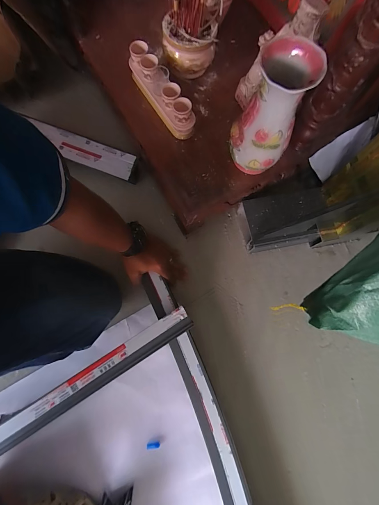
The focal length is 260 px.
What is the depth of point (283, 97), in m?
0.45
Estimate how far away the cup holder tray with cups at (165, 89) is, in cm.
60.7
